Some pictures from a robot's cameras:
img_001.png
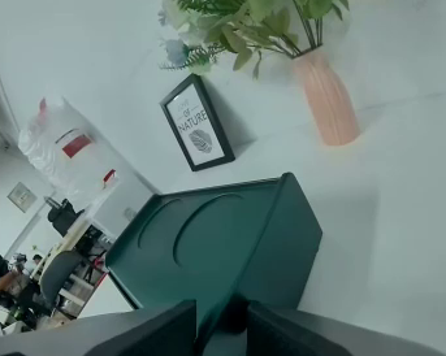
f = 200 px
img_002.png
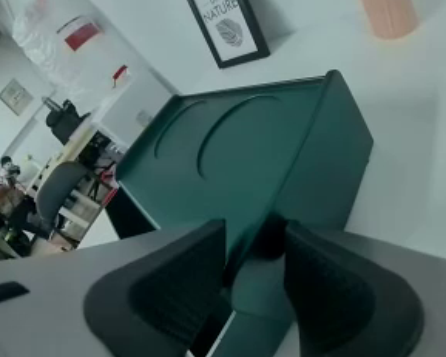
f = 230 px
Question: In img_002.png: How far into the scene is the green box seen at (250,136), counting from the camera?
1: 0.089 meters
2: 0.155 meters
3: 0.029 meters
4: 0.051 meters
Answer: 2

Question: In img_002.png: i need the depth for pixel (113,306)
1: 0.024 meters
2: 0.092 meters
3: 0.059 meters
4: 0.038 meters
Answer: 3

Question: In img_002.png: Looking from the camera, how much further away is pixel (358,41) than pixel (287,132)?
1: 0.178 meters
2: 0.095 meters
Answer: 2

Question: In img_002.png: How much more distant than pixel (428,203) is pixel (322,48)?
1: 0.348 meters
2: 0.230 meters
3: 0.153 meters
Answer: 3

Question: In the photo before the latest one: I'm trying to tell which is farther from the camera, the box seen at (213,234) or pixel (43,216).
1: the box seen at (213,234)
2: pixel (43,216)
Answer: 2

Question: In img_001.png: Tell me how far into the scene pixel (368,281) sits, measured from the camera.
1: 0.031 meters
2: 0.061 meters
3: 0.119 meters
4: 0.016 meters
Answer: 3

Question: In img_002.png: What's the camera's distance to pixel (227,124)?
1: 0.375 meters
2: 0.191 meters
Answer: 2

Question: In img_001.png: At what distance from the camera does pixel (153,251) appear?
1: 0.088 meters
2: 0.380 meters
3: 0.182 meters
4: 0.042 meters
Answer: 3

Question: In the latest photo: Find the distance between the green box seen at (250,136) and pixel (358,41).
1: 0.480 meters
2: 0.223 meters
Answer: 2

